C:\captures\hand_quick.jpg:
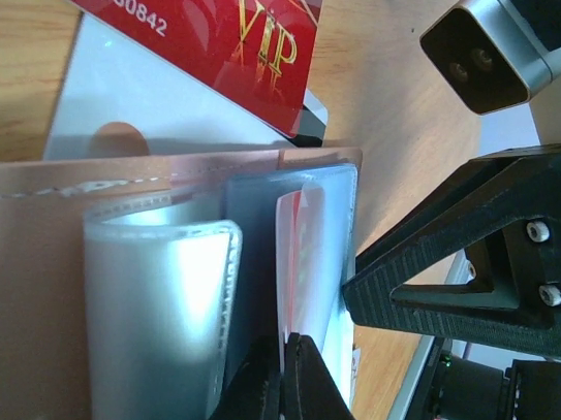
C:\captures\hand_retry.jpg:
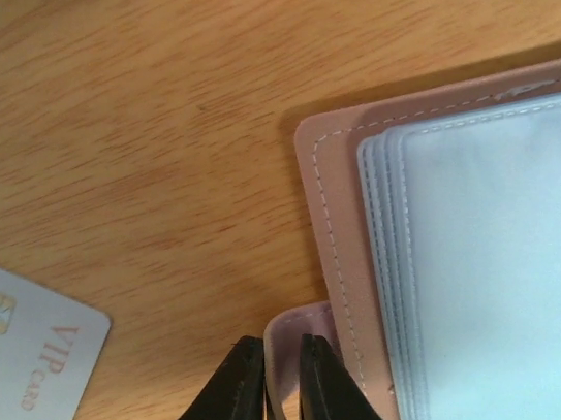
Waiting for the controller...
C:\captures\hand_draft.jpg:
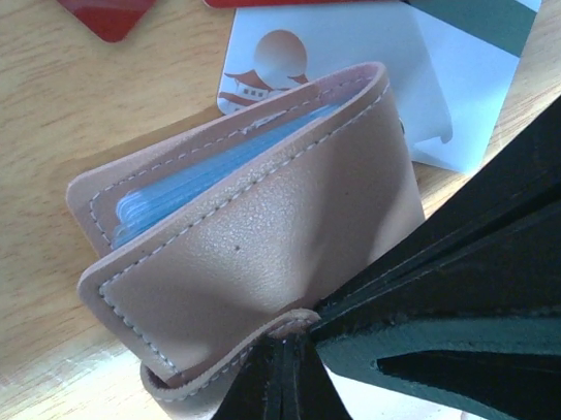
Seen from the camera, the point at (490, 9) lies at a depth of 99 millimetres.
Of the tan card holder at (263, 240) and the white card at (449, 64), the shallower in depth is the tan card holder.
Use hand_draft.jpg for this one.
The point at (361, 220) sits 89 millimetres from the camera.
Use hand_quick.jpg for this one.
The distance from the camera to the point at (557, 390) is 337 millimetres.
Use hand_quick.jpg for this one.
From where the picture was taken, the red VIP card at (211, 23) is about 82 millimetres away.
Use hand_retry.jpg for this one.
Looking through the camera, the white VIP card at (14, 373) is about 104 millimetres away.
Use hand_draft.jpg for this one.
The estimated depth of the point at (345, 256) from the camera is 90 millimetres.
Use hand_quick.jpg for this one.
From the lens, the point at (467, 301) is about 153 millimetres away.
